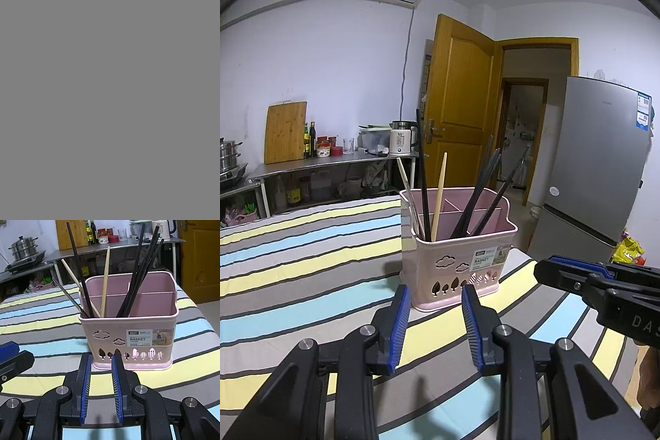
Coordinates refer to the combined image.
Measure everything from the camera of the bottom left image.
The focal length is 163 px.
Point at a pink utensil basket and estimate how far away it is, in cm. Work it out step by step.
Pixel: (127, 336)
Endpoints: (80, 321), (176, 320)
Size in the image = √((176 - 80)² + (321 - 320)²) = 96 px
Real size ≈ 13.7 cm
Distance = focal length × real size / size in the image = 163 × 13.7 / 96 = 23.3 cm
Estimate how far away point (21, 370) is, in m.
0.14
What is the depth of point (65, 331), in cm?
40.4
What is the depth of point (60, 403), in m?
0.07
